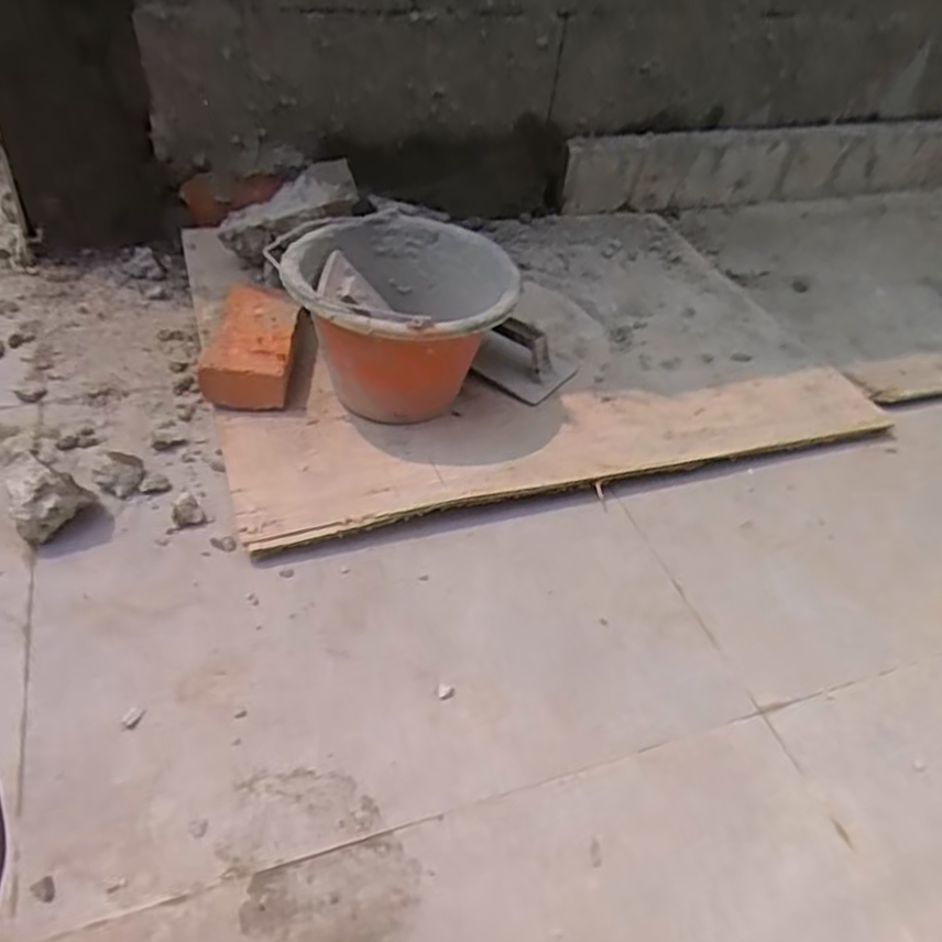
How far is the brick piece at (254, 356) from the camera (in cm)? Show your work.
Endpoints: (246, 285), (246, 411)
True size: about 15.4 cm
Apparent size = 411 - 285 = 126 px
Focal length: about 780 px
Depth = focal length * true size / apparent size = 780 * 15.4 / 126 = 95.3 cm
